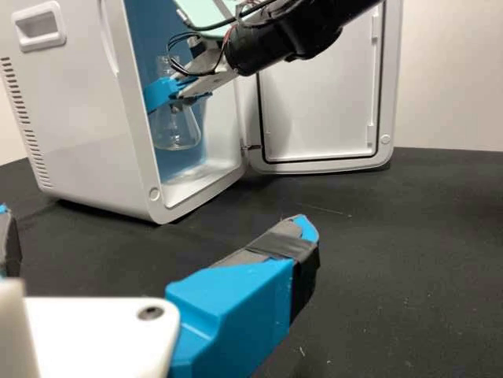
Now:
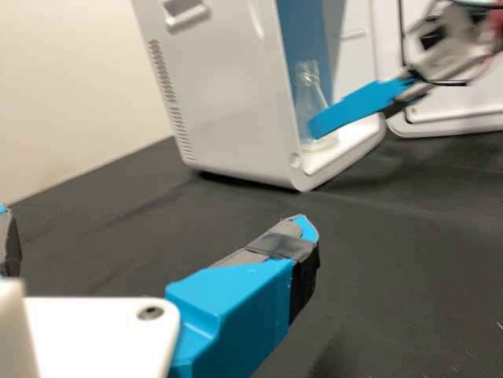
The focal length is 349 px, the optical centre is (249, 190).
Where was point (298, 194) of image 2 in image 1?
[157, 226]
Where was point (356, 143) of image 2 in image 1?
[219, 178]
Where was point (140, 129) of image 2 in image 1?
out of view
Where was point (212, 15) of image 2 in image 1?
[67, 44]
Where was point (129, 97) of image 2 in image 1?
out of view
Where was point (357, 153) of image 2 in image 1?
[220, 187]
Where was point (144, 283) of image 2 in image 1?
out of view
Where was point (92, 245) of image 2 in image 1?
out of view
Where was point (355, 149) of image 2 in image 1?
[218, 183]
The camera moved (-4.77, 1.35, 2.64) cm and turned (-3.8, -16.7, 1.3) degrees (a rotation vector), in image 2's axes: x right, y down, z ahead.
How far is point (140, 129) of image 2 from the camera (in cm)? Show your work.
In image 1: out of view, so can't triangulate
Estimated depth ≈ 105.9 cm
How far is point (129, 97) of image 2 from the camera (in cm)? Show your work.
In image 1: out of view, so can't triangulate
Estimated depth ≈ 102.5 cm
